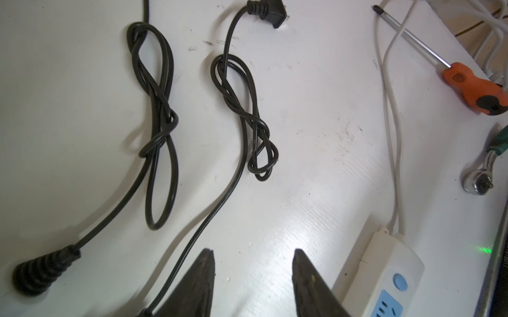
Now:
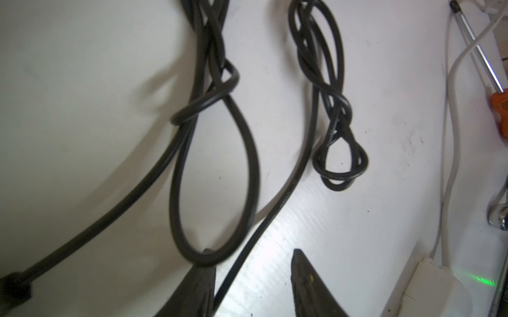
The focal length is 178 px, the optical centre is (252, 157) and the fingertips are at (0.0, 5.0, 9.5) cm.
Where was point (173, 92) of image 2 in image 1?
[143, 139]
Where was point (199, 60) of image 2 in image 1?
[154, 119]
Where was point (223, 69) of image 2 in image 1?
[170, 118]
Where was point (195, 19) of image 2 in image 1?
[150, 95]
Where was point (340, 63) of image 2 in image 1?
[255, 100]
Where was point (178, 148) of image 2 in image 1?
[148, 169]
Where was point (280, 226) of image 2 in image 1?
[230, 211]
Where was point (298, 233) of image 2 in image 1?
[246, 216]
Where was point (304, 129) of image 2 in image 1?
[241, 143]
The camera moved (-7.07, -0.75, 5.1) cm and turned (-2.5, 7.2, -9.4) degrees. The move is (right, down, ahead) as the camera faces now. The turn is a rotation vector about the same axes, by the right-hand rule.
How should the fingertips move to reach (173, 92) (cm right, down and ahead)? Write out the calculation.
Match in image 1: (143, 139)
Lens distortion: small
With the camera's turn undone = (143, 139) rotated by (2.5, -7.2, 9.4) degrees = (114, 108)
Shift in x = 114 - 173 = -59 px
Pixels from centre = 114 - 252 = -138 px
Depth = (focal length * move right - pixels from centre * move ahead) / shift = (178 * (-7.07) - (-138) * 5.1) / (-59) = (-1258.46 - (-703.8)) / (-59) = -554.66 / (-59) = 9.4 cm
Right of the camera = (x - centre x) * depth / focal length = (173 - 252) * 9.4 / 178 = -4.2 cm
Down from the camera = (y - centre y) * depth / focal length = (92 - 157) * 9.4 / 178 = -3.4 cm
From the fingertips = (right, down, depth) - fingertips = (-4.2, -3.4, 9.4) - (0.0, 5.0, 9.5) = (-4.2, -8.4, -0.1) cm
Between the fingers? no
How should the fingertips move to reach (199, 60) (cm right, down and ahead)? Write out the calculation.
Match in image 1: (154, 119)
Lens distortion: small
With the camera's turn undone = (154, 119) rotated by (2.5, -7.2, 9.4) degrees = (130, 88)
Shift in x = 130 - 199 = -69 px
Pixels from centre = 130 - 252 = -122 px
Depth = (focal length * move right - pixels from centre * move ahead) / shift = (178 * (-7.07) - (-122) * 5.1) / (-69) = (-1258.46 - (-622.2)) / (-69) = -636.26 / (-69) = 9.2 cm
Right of the camera ≈ -2.8 cm
Down from the camera ≈ -4.7 cm
From the fingertips = (right, down, depth) - fingertips = (-2.8, -4.7, 9.2) - (0.0, 5.0, 9.5) = (-2.8, -9.7, -0.3) cm
Between the fingers? no
